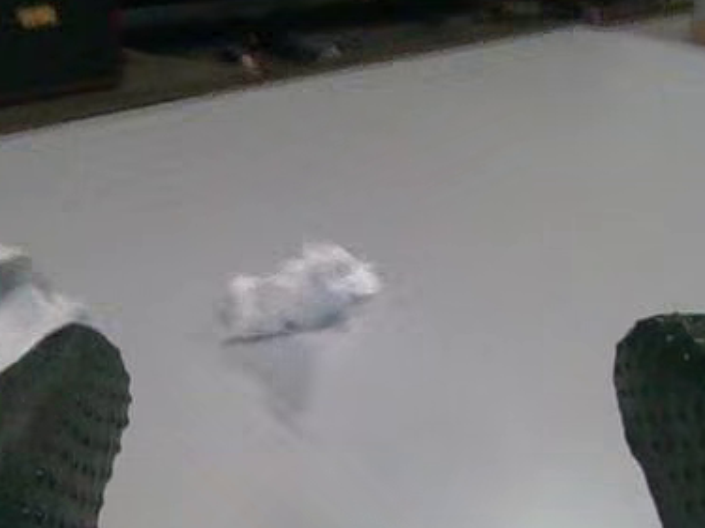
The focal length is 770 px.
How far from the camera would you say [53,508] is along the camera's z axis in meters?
0.072

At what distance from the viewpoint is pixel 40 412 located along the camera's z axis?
0.239 feet

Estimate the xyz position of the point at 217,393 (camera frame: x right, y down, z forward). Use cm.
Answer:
(-5.6, 5.4, 31.0)

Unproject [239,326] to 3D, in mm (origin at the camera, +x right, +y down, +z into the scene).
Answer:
(-53, 29, 353)

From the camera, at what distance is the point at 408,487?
268mm

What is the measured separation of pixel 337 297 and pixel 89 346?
0.914 feet

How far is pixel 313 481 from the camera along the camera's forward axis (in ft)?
0.876

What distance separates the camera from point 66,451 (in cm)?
7.7

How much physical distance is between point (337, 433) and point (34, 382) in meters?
0.224

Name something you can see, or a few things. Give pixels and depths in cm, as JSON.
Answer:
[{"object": "crumpled paper wad", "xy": [297, 288], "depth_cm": 36.2}]

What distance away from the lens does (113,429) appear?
9.4 centimetres

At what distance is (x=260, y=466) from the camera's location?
0.272 metres

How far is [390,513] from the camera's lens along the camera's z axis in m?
0.256
